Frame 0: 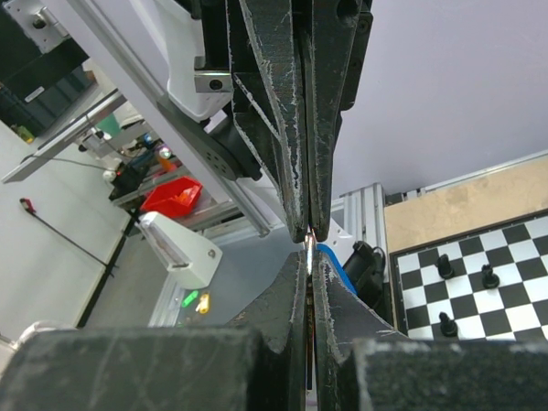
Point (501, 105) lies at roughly 71.1 cm from the camera.
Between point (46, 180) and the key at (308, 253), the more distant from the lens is point (46, 180).
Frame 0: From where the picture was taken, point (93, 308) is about 272.6 cm away.
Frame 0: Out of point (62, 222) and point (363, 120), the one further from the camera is point (62, 222).
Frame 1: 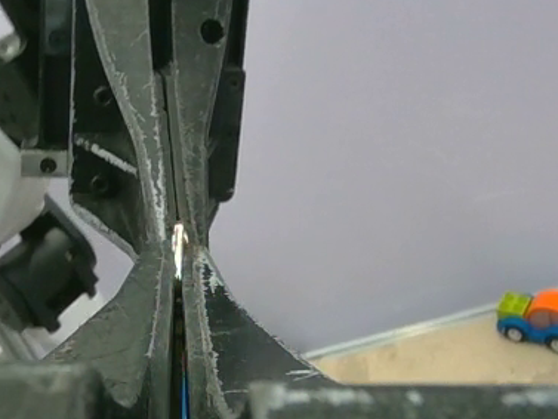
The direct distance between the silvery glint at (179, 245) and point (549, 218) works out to 84.7 cm.
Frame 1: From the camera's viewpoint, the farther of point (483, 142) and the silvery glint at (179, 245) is point (483, 142).
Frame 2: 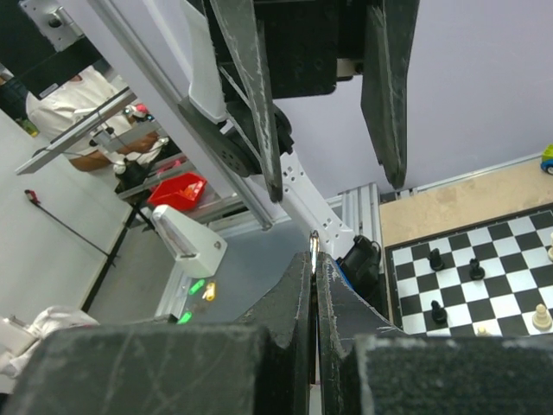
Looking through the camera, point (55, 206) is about 270.5 cm away.
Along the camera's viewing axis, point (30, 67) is 100.0 cm out.
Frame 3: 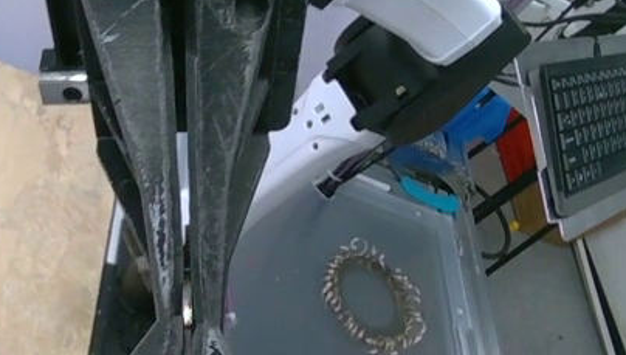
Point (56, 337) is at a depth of 62.8 cm.
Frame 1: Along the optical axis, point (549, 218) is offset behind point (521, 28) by 12.8 cm.
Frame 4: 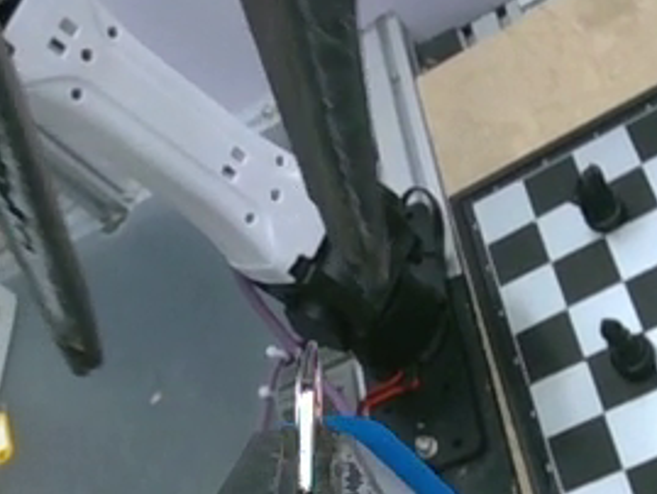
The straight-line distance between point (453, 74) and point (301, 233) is 29.3 cm.
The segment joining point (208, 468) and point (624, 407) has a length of 30.1 cm.
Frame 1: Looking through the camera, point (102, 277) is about 90.9 cm away.
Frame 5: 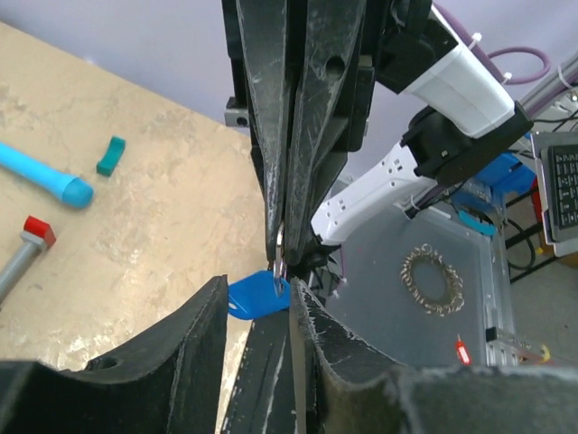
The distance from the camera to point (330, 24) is 15.0 cm.
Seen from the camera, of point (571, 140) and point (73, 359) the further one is point (571, 140).
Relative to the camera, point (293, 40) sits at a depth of 15.8 cm.
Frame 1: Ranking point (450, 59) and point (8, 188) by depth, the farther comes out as point (450, 59).
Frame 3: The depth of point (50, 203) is 71.2 cm.
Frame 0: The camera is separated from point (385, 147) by 82.6 cm.
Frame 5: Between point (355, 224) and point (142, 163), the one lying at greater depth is point (142, 163).
